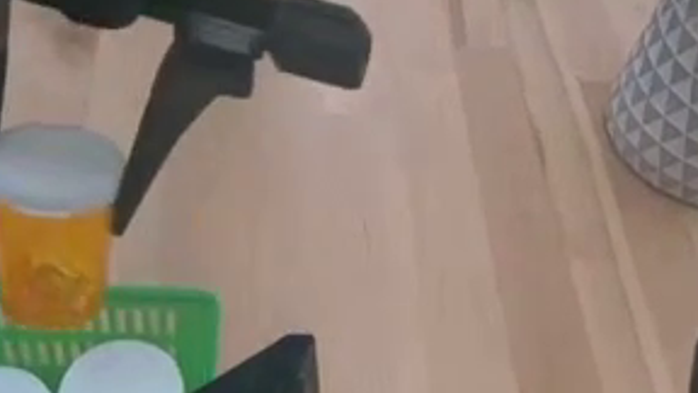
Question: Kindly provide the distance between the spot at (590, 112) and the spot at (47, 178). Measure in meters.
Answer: 0.399 meters

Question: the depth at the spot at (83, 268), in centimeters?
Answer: Close to 29.1 centimeters.

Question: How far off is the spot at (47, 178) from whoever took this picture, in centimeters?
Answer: 27.1 centimeters or so.

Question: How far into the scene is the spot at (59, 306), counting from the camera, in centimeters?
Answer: Estimated at 29.9 centimeters.

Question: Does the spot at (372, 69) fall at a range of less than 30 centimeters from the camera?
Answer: No

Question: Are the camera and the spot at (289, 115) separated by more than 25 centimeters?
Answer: Yes

